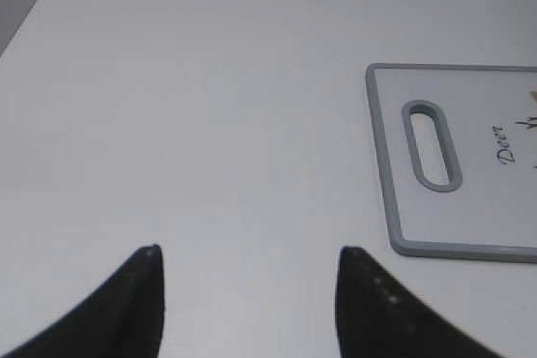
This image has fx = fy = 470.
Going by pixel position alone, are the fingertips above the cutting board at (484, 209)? no
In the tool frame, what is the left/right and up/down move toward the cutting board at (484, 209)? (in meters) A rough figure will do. 0.19 m right, then 0.10 m down
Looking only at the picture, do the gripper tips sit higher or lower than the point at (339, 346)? higher
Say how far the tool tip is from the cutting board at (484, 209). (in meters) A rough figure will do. 0.33 m
